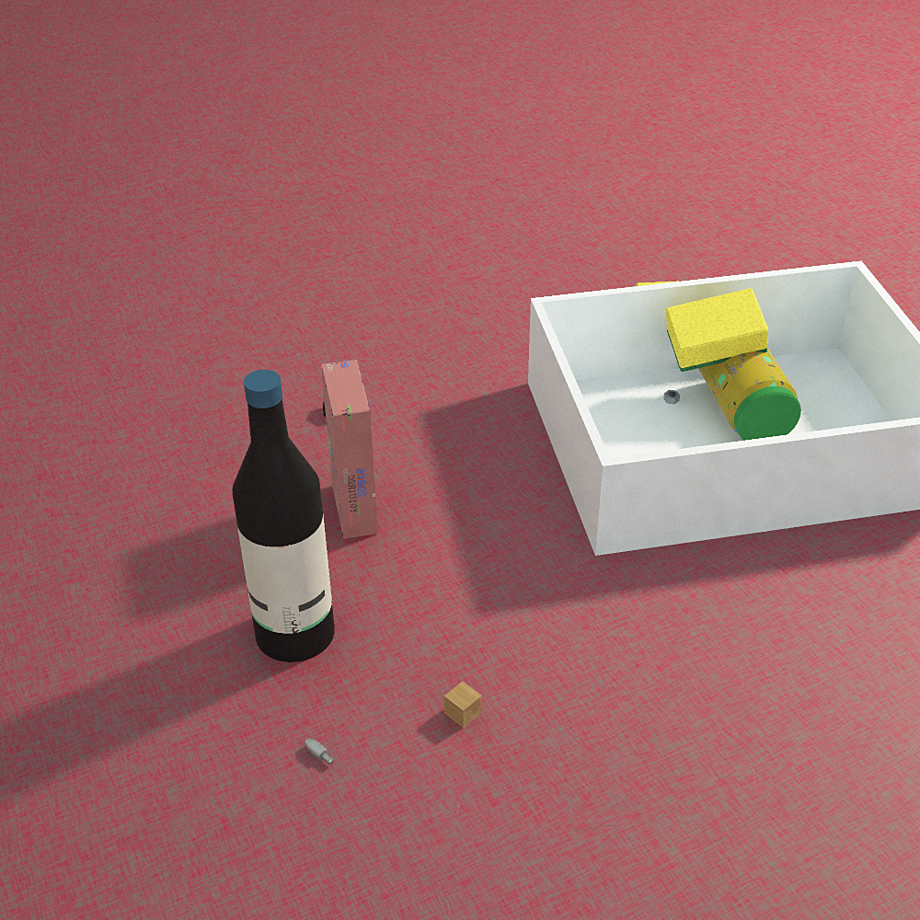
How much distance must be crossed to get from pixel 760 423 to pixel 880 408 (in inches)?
6.96

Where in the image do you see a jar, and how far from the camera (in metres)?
(753, 395), 1.411 metres

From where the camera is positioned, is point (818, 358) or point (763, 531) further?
point (818, 358)

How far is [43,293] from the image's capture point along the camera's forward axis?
171.1 cm

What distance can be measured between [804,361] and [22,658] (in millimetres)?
953

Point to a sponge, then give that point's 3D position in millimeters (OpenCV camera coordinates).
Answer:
(716, 329), at (284, -144, 1441)

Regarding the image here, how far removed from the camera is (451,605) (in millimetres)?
1275

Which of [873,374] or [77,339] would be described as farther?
[77,339]

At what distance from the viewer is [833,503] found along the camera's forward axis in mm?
1346

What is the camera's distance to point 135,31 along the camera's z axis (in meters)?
2.385

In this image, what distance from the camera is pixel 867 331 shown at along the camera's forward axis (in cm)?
151.9

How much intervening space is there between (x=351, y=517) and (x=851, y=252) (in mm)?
855

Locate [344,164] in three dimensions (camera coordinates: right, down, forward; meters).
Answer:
(-0.176, -0.451, 1.983)

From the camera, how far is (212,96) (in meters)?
2.172

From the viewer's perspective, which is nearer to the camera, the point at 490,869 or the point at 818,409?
the point at 490,869

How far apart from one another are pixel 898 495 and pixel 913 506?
0.028 m

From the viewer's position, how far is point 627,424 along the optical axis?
1.486 metres

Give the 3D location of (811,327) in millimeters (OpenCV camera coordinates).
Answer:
(425, -159, 1570)

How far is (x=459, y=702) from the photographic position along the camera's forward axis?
1.153 m
